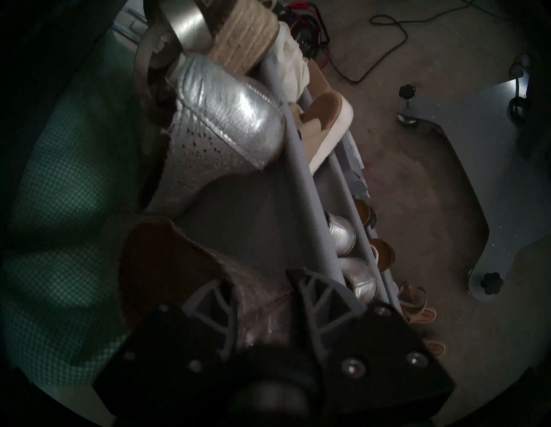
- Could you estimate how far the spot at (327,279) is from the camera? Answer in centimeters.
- 10.1 cm
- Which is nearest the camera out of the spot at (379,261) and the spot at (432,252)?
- the spot at (379,261)
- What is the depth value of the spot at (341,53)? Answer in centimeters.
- 106.8 cm
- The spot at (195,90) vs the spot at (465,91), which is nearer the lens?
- the spot at (195,90)
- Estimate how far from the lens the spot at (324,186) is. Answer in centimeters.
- 32.9 cm
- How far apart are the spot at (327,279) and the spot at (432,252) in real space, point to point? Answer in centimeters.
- 73.0 cm
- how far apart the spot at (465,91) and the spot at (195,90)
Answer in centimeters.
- 107.2 cm
